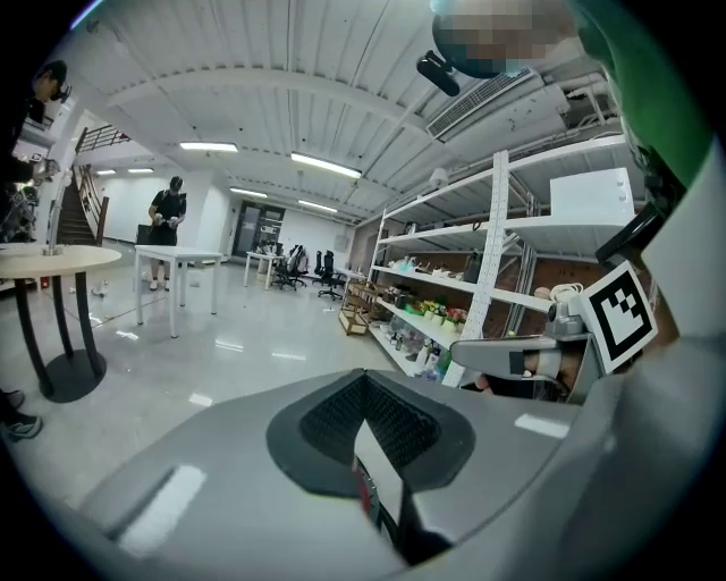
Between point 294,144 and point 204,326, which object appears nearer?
point 204,326

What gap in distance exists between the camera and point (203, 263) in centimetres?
417.3

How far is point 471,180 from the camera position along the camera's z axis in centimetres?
108.4

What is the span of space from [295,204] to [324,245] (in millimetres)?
1724

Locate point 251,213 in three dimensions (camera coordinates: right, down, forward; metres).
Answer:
(-3.816, -2.490, 5.125)

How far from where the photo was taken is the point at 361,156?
259.3 cm

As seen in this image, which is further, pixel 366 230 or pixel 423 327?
pixel 366 230

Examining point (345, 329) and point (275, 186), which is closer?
point (345, 329)

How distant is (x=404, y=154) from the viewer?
2333 mm

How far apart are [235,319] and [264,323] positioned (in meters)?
0.378

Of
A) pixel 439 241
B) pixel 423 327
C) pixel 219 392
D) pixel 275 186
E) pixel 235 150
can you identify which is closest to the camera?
pixel 219 392

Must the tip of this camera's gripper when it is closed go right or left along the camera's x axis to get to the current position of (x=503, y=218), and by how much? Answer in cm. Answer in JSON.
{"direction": "right", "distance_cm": 85.7}

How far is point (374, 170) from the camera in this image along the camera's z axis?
3041 millimetres

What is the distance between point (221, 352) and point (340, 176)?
12.838 feet

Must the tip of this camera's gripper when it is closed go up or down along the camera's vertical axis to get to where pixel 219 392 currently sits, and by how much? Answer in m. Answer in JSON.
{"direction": "down", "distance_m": 0.640}

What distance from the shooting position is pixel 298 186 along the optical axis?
4394 mm

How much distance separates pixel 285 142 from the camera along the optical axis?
2.394m

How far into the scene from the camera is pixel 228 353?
121.0 cm

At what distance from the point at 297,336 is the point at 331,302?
198.9 cm

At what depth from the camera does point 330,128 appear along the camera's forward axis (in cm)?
199.4

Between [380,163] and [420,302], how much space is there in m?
2.573

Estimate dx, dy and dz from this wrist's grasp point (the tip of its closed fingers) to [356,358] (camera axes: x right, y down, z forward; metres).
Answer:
(-0.050, 0.732, 1.642)

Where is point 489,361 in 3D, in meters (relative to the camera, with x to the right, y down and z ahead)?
(0.110, 0.065, 0.118)

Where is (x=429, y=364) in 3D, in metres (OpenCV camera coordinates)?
(0.637, 0.741, 1.439)

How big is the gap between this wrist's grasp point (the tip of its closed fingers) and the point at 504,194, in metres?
1.301

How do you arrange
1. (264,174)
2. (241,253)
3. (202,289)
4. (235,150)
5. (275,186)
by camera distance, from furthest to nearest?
(241,253), (275,186), (264,174), (202,289), (235,150)

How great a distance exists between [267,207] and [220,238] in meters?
1.912
